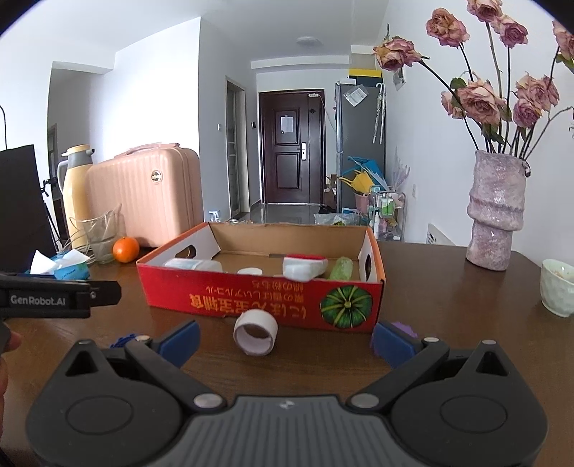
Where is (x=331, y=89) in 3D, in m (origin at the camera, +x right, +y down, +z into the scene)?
(0.758, -2.947, 3.902)

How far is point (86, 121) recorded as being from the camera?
8.431 feet

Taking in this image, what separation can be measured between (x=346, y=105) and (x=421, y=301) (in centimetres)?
287.3

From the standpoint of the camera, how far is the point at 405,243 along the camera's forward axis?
1.970 ft

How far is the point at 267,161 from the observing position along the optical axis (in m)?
4.643

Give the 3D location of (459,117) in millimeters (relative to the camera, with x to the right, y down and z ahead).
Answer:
(379, -313, 436)

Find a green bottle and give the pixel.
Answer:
(341, 268)

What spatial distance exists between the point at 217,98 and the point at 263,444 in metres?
3.537

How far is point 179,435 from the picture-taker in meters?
0.042

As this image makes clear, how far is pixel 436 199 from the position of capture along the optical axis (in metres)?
1.281

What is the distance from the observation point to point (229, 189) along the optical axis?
3.563 metres

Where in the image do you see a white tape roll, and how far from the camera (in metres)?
(255, 332), 0.286 metres

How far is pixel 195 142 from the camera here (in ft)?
8.337

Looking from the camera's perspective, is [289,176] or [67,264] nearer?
[67,264]

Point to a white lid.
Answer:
[249,271]

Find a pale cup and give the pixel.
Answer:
(558, 291)

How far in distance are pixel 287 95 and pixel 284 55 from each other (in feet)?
2.513

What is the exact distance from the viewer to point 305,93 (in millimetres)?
4025

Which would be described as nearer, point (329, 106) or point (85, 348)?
point (85, 348)

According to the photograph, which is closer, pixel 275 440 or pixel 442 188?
pixel 275 440

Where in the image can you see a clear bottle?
(193, 265)

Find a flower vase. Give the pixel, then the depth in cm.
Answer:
(494, 212), 39.9 cm

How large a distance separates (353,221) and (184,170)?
228.7 centimetres
